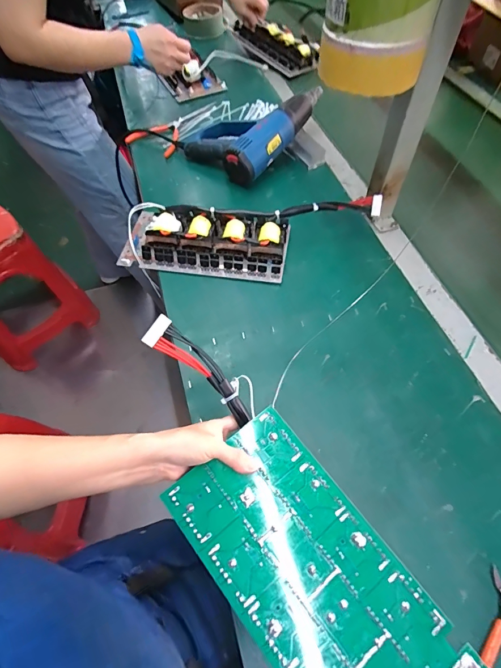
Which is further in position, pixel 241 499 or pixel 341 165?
pixel 341 165

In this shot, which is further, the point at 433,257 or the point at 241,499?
the point at 433,257

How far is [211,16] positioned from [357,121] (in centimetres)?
58.0

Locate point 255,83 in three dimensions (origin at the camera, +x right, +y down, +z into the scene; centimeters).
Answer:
(1.4, -70.7, 102.7)

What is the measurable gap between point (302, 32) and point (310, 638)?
1248 mm

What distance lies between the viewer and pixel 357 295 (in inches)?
22.95

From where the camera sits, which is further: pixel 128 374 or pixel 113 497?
pixel 128 374

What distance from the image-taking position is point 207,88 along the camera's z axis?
0.97 m

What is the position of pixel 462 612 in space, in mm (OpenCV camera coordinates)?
(215, 282, 370)

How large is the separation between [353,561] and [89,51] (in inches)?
36.56

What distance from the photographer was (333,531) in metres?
0.34

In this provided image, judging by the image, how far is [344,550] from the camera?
1.107 ft

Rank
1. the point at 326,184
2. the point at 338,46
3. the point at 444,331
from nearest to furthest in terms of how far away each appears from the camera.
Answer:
the point at 338,46, the point at 444,331, the point at 326,184

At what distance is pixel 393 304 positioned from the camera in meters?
0.58

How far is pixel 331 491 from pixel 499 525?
0.22m

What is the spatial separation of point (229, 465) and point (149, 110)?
0.88m

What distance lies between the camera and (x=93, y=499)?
959mm

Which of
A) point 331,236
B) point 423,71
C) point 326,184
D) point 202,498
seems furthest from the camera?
point 326,184

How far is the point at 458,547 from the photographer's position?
401 millimetres

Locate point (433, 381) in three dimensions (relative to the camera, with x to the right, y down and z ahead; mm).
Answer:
(254, 66, 505)

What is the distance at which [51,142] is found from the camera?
86.7cm

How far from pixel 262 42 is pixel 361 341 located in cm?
97.4

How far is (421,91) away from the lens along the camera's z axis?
1.604ft
